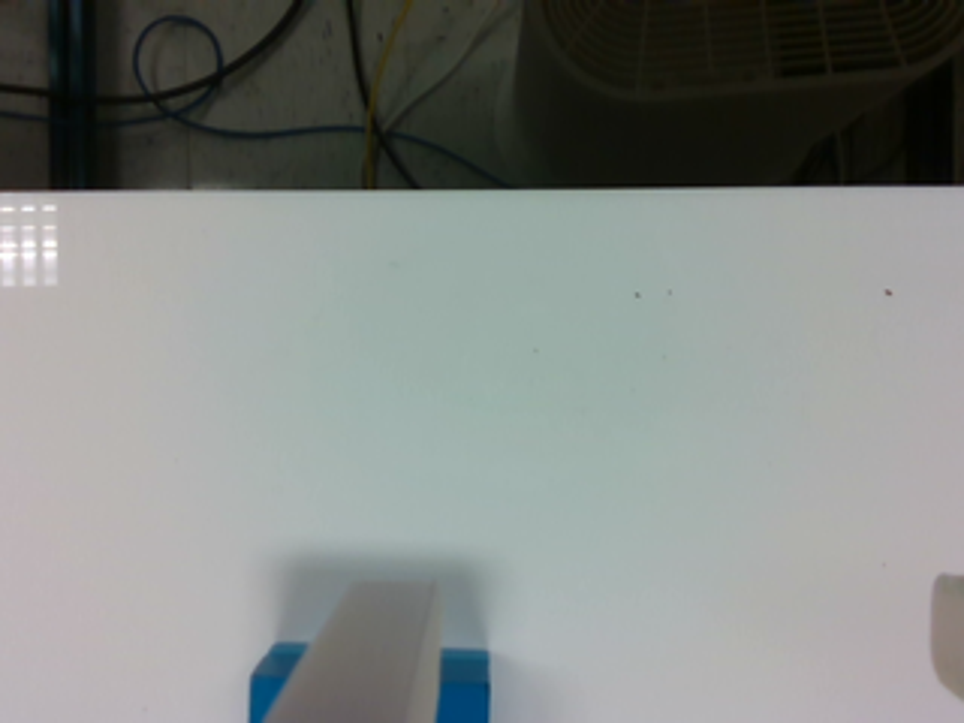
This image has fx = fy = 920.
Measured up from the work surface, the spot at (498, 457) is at 0.00 m.
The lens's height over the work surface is 0.29 m.
